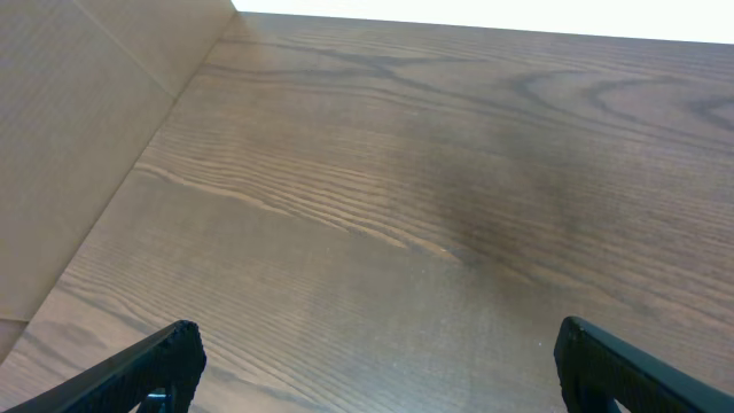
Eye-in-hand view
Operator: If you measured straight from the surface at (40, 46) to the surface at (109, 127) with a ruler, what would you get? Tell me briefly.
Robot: Just about 0.122 m.
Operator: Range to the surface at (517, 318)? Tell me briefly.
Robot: 0.365 m or so.
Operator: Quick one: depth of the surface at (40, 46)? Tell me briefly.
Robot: Depth: 0.439 m.
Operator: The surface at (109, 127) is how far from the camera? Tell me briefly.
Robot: 0.532 m from the camera.
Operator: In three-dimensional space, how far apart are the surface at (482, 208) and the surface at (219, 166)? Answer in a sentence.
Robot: The distance is about 0.365 m.
